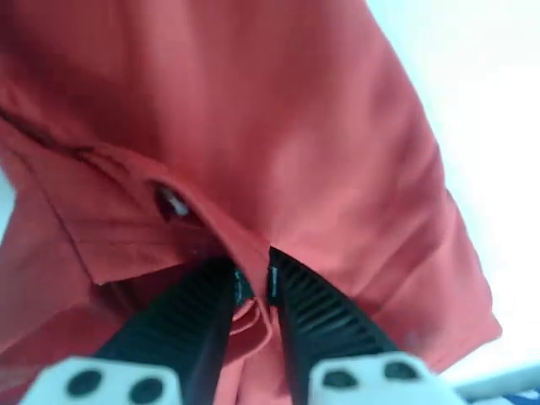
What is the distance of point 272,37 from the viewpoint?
106mm

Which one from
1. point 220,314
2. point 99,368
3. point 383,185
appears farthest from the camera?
point 383,185

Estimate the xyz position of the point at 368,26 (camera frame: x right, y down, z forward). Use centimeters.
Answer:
(2.5, -4.9, 10.6)

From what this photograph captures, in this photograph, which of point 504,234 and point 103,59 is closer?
point 103,59

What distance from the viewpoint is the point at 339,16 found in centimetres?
10.3

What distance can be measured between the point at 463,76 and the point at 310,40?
49mm

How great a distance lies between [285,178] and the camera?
0.119m

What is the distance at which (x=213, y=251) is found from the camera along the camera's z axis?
0.425 feet

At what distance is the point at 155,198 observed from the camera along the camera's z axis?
12.3 centimetres

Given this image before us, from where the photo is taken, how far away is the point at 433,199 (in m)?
0.126

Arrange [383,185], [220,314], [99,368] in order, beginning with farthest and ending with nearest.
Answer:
[383,185], [220,314], [99,368]

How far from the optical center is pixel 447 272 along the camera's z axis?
0.136 m

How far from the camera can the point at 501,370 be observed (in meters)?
0.166

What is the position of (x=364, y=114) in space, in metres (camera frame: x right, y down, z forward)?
(0.026, -0.027, 0.115)

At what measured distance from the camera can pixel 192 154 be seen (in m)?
0.118

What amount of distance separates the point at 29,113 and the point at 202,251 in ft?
0.220

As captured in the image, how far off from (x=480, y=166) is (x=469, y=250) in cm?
3.0

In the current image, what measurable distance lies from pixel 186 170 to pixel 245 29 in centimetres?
4.5

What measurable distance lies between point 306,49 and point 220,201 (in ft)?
0.173

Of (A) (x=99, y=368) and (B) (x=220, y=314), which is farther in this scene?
(B) (x=220, y=314)

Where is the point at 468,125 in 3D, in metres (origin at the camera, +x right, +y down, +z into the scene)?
(0.061, -0.025, 0.122)

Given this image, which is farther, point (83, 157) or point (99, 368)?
point (83, 157)

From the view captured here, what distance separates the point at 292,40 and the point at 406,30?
0.034 meters
